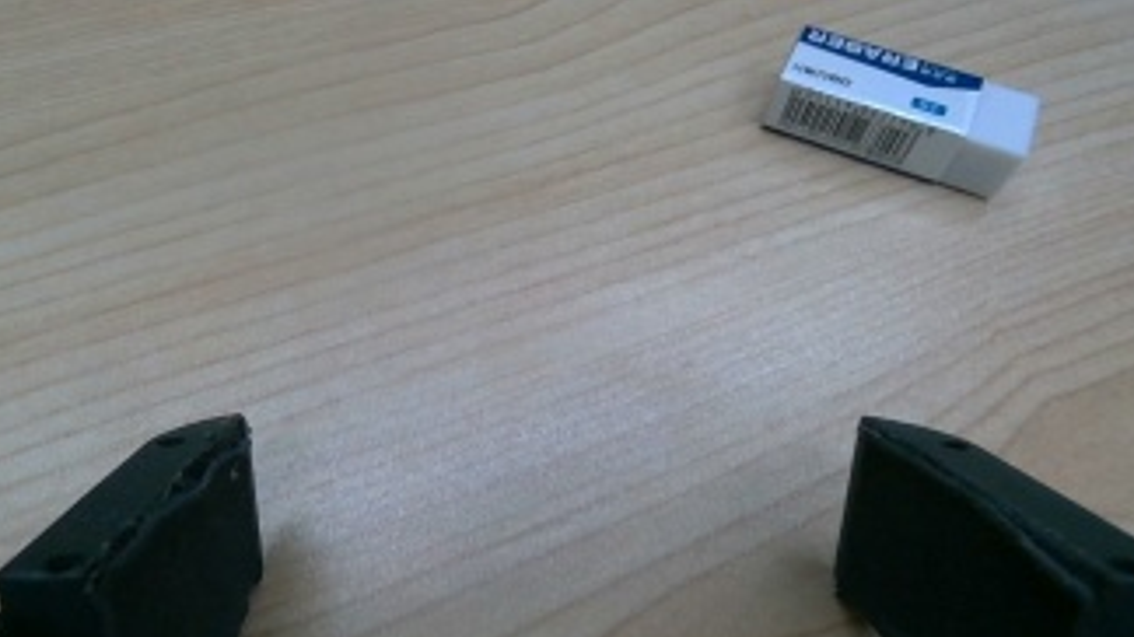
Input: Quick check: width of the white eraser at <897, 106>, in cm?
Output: 2.0 centimetres
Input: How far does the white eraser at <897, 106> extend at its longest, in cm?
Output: 4.2 centimetres
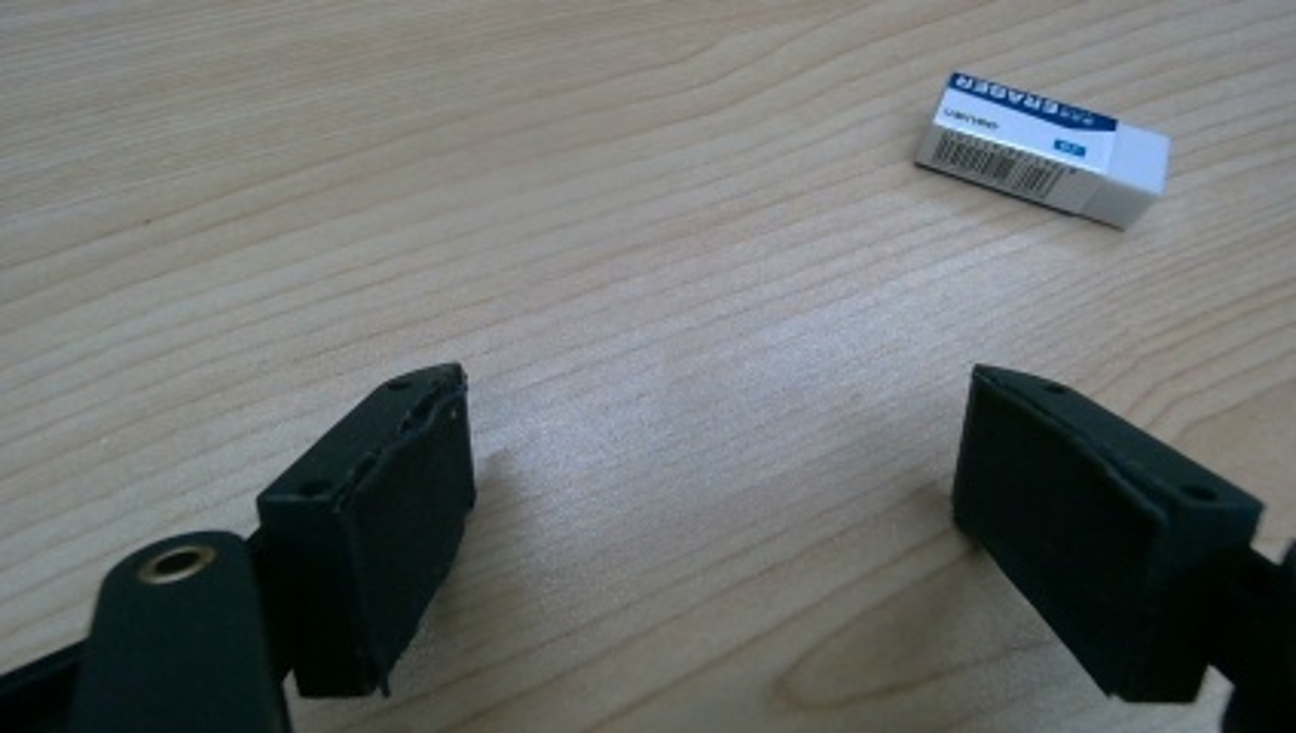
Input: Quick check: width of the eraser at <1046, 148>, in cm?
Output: 2.0 centimetres
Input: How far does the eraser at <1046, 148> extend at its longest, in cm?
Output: 4.3 centimetres
